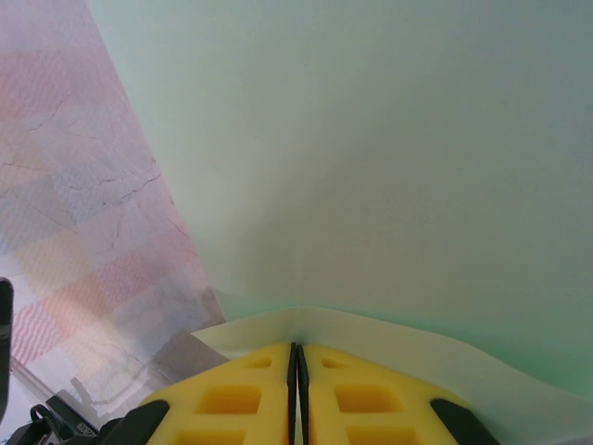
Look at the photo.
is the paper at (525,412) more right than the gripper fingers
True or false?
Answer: True
